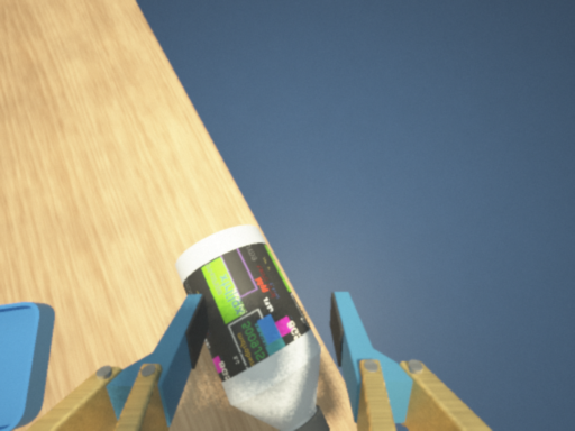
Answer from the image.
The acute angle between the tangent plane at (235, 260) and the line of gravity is 76°.
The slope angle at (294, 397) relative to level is 38°.
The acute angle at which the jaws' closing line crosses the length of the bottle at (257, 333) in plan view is 63°.
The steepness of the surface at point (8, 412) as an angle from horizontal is 0°.
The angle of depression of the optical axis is 68°.
